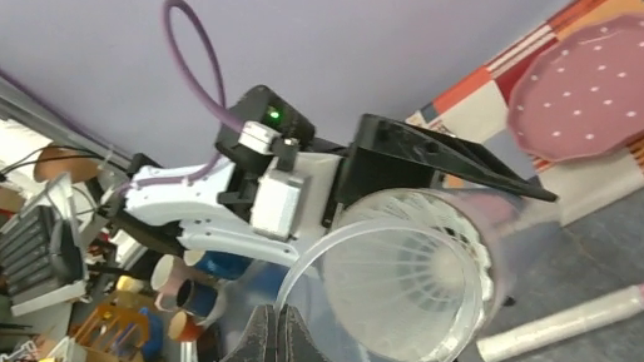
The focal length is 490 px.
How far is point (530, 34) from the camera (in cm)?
68.7
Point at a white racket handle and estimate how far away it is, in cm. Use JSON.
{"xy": [627, 302], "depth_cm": 45.4}
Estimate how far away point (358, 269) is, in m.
0.179
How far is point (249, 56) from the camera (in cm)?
76.4
